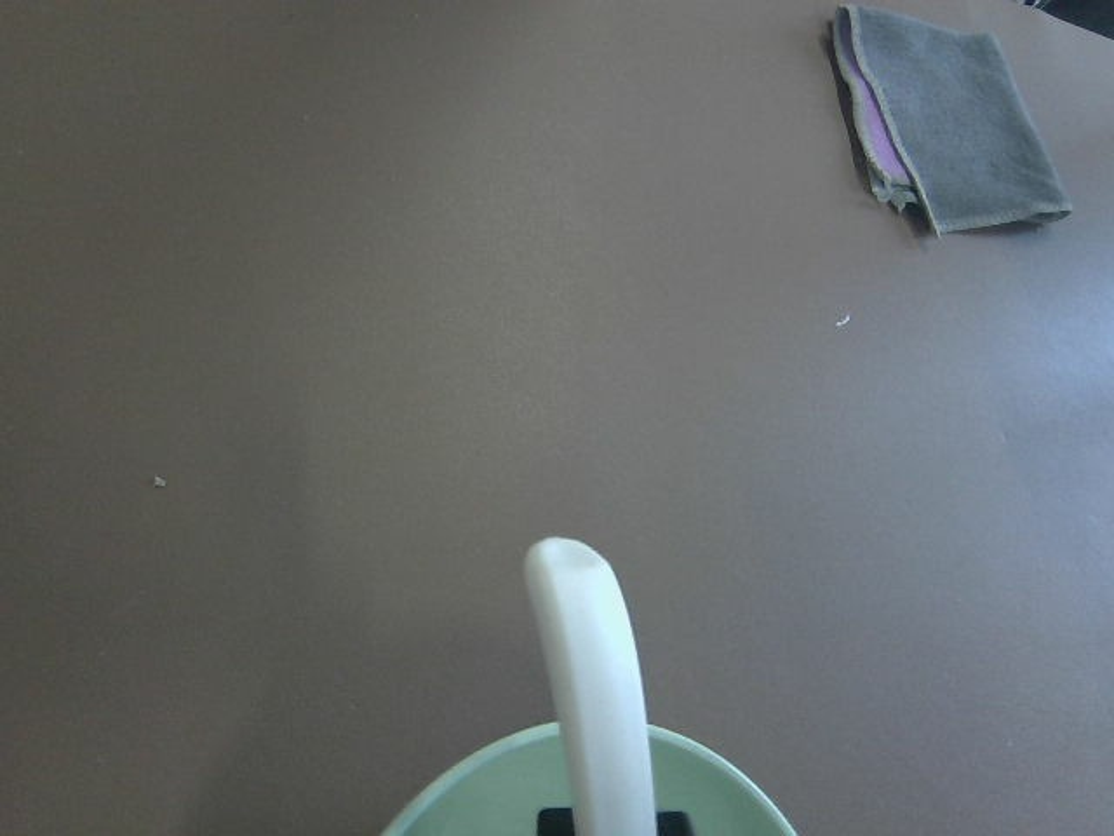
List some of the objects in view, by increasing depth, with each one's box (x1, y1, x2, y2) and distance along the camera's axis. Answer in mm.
1. light green bowl: [385, 723, 794, 836]; 204 mm
2. gray folded cloth: [834, 5, 1072, 233]; 425 mm

